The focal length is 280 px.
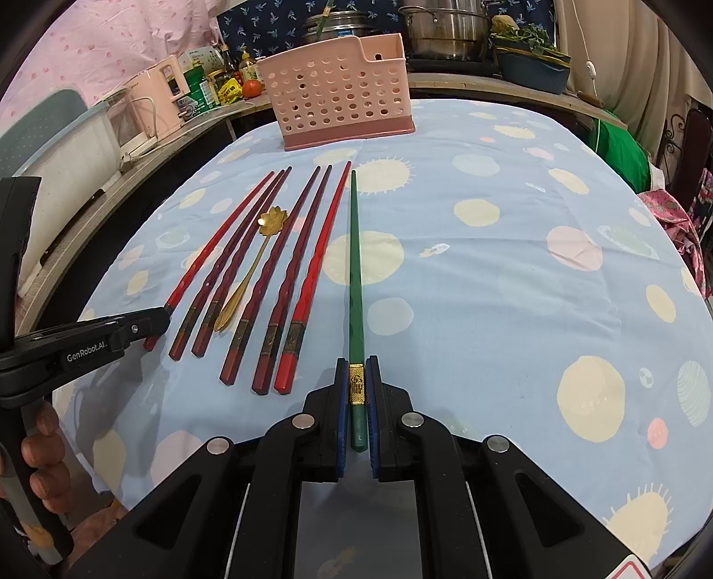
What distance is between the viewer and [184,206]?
30.4 cm

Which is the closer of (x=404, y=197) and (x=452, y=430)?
(x=452, y=430)

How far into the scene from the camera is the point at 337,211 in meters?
0.215

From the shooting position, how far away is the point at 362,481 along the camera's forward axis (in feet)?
0.314

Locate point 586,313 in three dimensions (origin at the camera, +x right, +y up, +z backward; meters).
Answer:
(0.131, -0.008, -0.118)

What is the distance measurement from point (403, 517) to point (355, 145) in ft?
1.160

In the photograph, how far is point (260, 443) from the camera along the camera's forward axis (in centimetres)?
6.4

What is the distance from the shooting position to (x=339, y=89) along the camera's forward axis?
26.7 centimetres

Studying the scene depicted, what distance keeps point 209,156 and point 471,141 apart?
0.651 m

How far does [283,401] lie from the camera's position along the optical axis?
0.125 m

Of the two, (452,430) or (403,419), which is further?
(452,430)

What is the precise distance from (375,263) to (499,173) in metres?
0.159

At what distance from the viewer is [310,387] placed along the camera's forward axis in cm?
12.8

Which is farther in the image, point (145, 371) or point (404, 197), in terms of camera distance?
point (404, 197)

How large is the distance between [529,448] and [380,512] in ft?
0.223

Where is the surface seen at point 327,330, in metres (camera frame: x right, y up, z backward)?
(-0.017, -0.016, -0.147)

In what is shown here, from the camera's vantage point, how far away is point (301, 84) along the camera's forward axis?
0.265 meters
